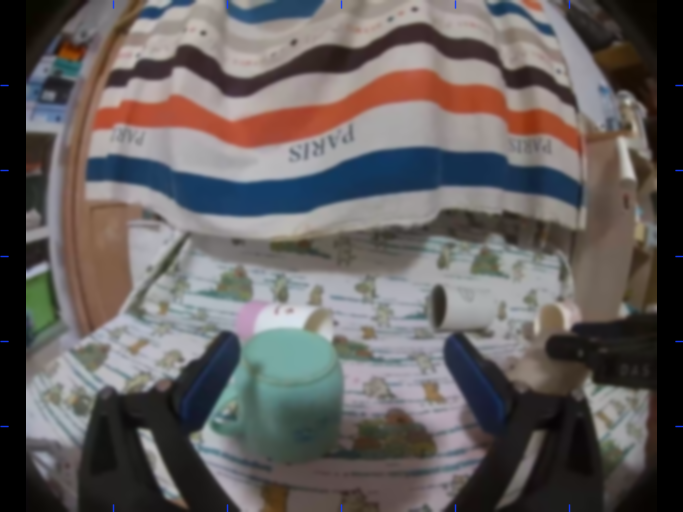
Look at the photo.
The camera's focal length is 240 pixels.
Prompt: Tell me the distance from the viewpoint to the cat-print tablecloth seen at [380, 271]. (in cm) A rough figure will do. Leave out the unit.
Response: 44

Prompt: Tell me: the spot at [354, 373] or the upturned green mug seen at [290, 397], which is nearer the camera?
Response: upturned green mug seen at [290, 397]

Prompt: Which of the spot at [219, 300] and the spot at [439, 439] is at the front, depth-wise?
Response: spot at [439, 439]

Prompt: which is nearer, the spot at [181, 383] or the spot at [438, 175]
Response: spot at [181, 383]

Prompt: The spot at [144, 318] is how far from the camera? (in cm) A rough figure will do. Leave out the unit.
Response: 31

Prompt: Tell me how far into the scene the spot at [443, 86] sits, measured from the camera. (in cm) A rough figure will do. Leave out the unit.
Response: 31

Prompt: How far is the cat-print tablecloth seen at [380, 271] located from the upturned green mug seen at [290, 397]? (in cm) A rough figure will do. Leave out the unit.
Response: 33

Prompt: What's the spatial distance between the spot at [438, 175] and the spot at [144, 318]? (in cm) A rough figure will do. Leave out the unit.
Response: 54

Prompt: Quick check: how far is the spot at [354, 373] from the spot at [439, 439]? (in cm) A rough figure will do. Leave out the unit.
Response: 13

